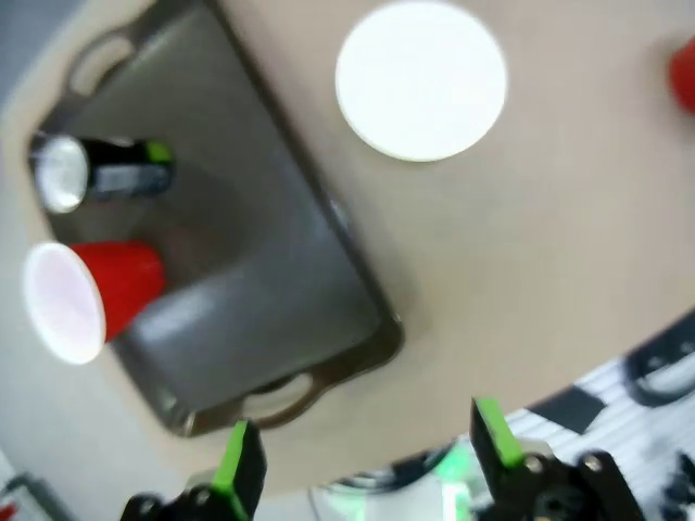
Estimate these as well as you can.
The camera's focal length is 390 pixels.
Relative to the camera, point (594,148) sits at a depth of 26.6 centimeters.
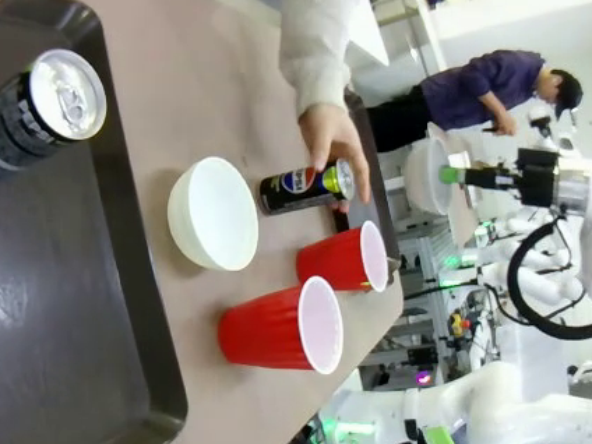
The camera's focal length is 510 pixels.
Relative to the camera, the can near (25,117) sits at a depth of 22.5 centimeters.
